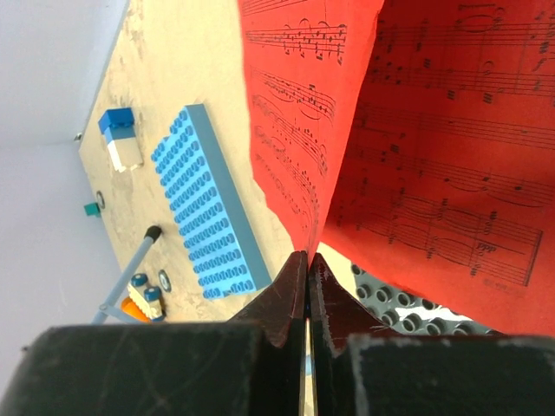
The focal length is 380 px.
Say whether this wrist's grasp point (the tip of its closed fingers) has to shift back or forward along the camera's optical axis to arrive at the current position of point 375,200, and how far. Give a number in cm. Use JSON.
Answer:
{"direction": "forward", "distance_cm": 4.9}

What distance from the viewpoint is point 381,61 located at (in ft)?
0.569

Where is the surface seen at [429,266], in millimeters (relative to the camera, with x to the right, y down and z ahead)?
(76, 29, 182)

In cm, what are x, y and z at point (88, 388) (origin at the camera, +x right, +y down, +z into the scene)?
(-1.6, 1.5, 3.2)

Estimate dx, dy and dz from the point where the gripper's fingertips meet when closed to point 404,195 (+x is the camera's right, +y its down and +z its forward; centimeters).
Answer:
(5.2, -3.4, 3.6)

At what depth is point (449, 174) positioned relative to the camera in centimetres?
16.3

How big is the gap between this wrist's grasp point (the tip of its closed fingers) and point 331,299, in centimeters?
5.5

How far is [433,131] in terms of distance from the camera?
164 millimetres

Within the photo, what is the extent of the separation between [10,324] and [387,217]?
89.9cm

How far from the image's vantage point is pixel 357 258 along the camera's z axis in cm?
21.7

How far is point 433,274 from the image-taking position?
0.595 feet

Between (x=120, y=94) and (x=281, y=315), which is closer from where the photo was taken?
(x=281, y=315)

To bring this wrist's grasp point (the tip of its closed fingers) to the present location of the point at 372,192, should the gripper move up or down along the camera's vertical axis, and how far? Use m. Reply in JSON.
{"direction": "up", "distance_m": 0.036}

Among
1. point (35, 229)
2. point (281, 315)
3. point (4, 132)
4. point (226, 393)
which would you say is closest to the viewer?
point (226, 393)

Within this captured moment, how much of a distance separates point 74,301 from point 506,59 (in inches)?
37.73

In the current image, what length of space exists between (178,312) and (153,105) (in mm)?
333

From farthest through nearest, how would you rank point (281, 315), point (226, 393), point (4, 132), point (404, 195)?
point (4, 132) > point (404, 195) > point (281, 315) > point (226, 393)

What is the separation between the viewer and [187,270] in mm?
541

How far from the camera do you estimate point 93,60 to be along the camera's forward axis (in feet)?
1.953

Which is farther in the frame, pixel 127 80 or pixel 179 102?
pixel 127 80

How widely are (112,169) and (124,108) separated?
20.3 cm

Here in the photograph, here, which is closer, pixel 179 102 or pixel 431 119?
pixel 431 119

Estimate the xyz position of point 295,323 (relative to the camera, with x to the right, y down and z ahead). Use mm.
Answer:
(4, 24, 79)

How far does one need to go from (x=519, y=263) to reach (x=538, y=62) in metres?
0.079

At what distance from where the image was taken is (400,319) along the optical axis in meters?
0.216

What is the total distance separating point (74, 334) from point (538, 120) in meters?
0.156

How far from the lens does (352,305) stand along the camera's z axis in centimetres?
8.8
